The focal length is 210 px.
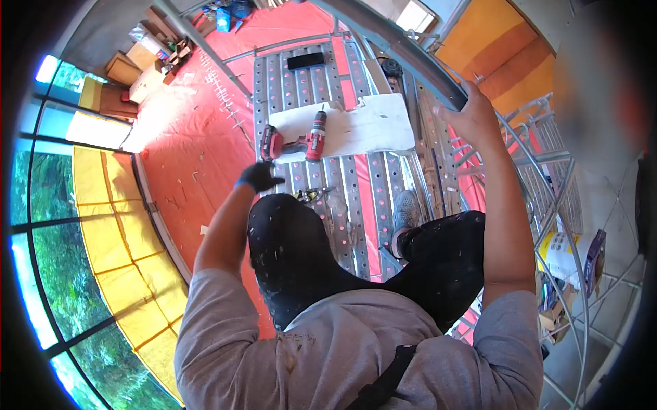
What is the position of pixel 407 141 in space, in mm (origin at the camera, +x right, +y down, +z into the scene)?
(274, -241, 713)

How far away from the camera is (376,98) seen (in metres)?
0.712

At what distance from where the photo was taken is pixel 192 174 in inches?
112.55

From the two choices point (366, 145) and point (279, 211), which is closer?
point (279, 211)

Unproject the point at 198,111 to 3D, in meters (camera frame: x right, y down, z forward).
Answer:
(-2.286, -1.612, 2.745)

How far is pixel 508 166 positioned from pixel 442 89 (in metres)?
0.168

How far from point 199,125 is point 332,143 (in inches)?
123.35

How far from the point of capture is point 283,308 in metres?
0.374

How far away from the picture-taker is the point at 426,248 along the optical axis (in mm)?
444

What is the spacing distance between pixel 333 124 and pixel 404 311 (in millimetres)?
660

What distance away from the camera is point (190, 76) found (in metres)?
2.638

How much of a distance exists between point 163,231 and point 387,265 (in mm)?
3719

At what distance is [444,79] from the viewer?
26.8 cm

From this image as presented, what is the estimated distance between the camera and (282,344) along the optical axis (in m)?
0.208

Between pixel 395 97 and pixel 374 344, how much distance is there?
2.591 ft

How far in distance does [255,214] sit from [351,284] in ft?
0.800

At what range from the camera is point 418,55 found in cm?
25.8

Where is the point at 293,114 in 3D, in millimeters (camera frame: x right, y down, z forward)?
(-152, -363, 753)

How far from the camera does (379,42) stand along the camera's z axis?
9.41 inches
